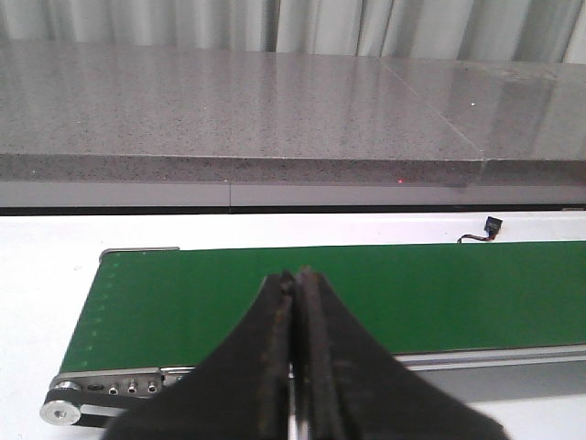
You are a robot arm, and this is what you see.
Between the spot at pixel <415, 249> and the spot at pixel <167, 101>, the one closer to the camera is the spot at pixel <415, 249>.
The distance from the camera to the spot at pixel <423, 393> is 6.5 centimeters.
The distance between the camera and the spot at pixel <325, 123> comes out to 75.7 centimeters.
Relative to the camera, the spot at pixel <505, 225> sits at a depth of 69.0 centimeters.
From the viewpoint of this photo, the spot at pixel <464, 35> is 127.8 centimeters away.
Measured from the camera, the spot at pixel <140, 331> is 38.2 centimeters away.
